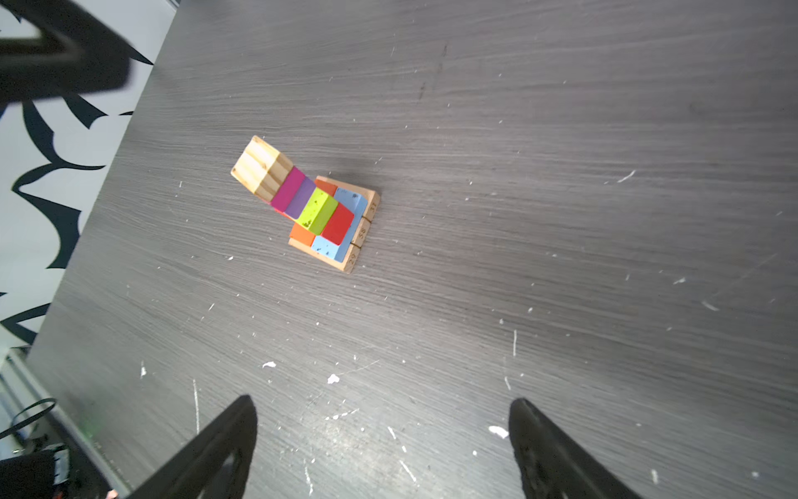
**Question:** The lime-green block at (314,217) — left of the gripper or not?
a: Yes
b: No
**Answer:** a

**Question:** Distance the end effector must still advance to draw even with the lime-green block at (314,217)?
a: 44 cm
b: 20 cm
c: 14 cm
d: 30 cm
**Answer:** c

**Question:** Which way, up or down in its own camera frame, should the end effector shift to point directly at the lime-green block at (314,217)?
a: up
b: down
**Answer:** a

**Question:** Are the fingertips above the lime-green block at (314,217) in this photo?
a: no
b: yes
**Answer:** a

